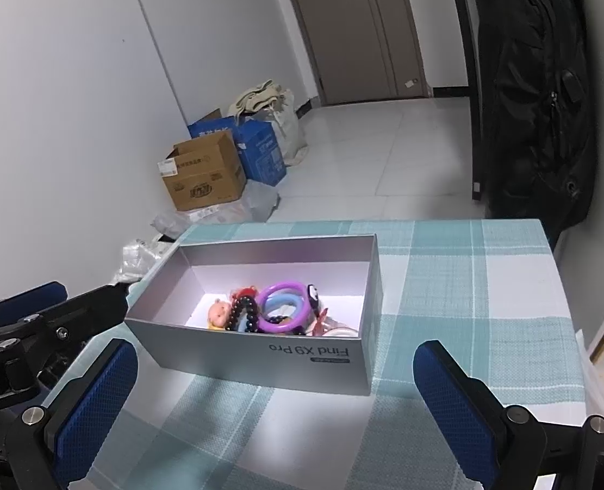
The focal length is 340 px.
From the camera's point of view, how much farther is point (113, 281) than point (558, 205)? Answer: 0.683 m
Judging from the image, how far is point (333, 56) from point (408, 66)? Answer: 0.564 m
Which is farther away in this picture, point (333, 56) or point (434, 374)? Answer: Point (333, 56)
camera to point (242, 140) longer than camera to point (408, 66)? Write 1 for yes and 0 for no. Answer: 0
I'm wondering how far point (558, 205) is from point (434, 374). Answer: 0.430 m
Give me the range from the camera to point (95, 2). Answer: 0.803 m
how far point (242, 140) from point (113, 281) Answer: 0.738 m
